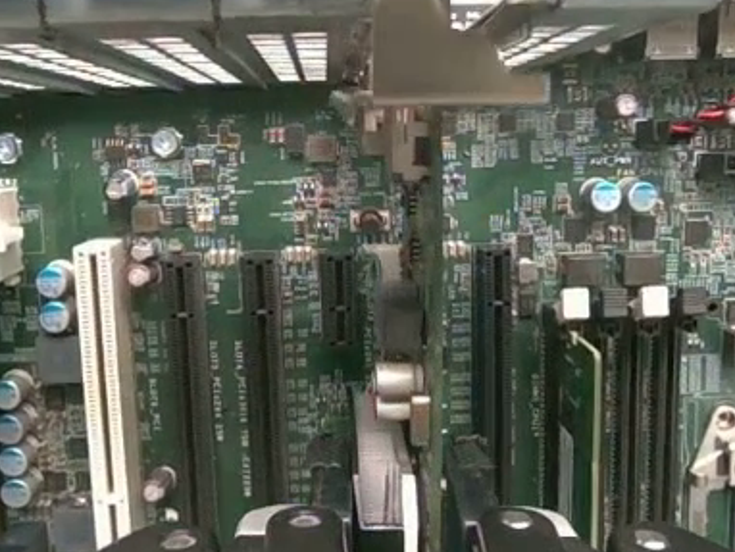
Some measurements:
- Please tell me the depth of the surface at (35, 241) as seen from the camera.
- 19.7 cm
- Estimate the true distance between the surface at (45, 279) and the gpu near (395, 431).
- 10.1 cm
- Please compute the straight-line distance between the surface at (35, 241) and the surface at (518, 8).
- 15.0 cm
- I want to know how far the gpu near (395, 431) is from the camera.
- 15.2 cm
